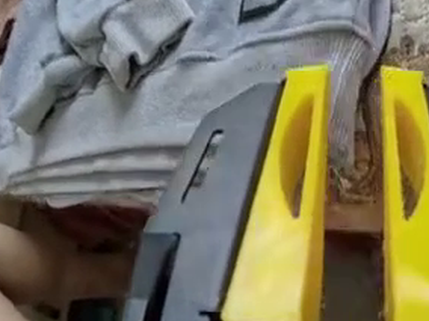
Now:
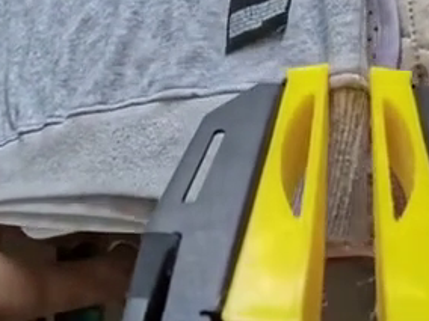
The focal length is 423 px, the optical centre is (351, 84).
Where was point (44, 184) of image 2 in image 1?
[70, 146]
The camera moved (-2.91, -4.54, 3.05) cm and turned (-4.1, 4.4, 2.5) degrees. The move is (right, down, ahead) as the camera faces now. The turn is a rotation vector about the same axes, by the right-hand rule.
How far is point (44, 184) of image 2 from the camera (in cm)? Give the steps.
Same point in image 1: (70, 146)
Lens distortion: too large to triangulate
Estimated depth ≈ 34.9 cm
